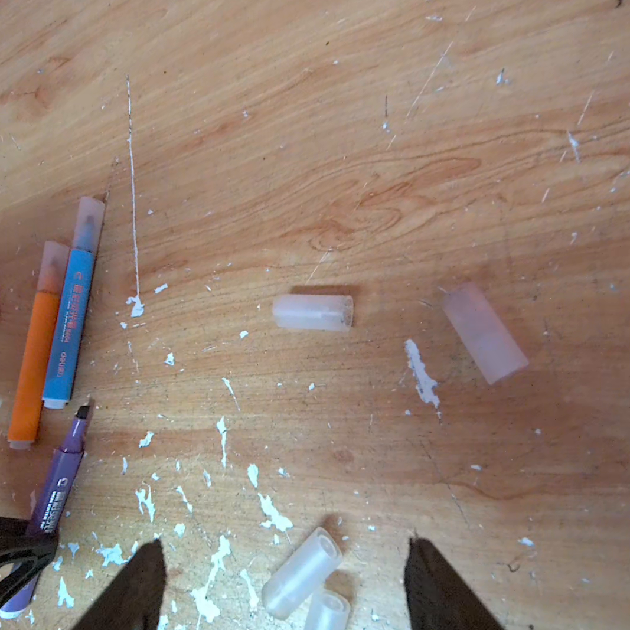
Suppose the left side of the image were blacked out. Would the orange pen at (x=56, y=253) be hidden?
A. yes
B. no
A
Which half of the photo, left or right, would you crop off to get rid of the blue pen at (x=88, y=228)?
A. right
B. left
B
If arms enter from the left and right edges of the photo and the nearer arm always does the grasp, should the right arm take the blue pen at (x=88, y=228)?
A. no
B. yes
A
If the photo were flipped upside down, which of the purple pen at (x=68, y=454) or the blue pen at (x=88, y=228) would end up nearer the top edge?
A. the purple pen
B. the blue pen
A
